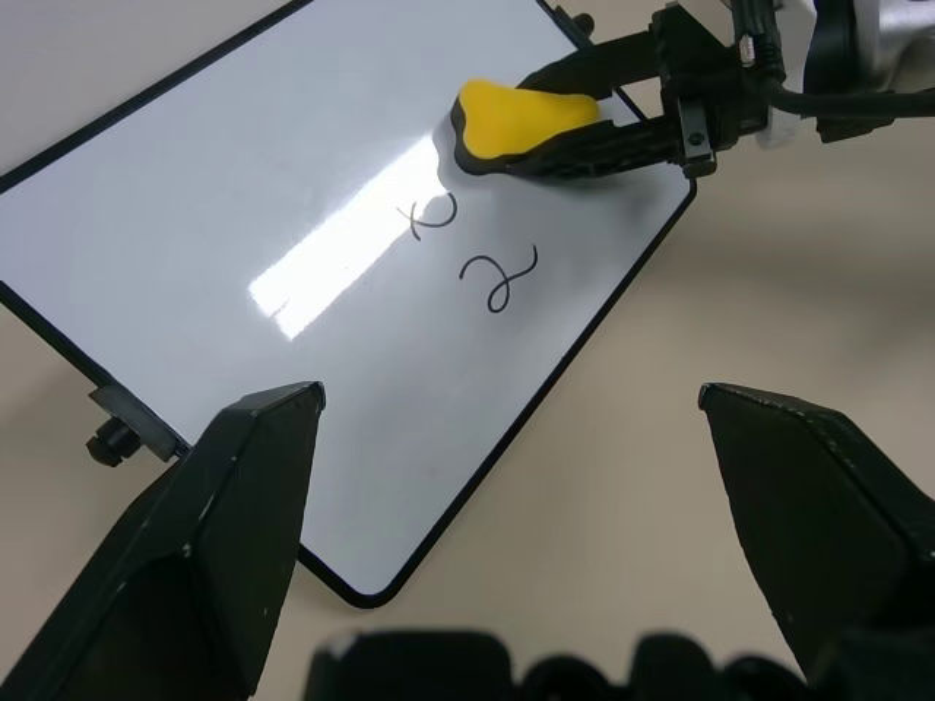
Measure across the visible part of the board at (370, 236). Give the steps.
Physical size ≈ 18.6 cm
Edge pixels: (189, 74), (544, 393)
Apparent size = √((544 - 189)² + (393 - 74)²) = 477 px
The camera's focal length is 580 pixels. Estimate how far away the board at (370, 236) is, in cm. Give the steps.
Depth = focal length · physical size / apparent size = 580 · 18.6 / 477 = 22.6 cm
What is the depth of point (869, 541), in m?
0.064
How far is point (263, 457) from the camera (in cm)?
7.5
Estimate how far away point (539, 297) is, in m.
0.254
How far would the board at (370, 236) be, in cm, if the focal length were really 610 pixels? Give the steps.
Depth = focal length · physical size / apparent size = 610 · 18.6 / 477 = 23.8 cm
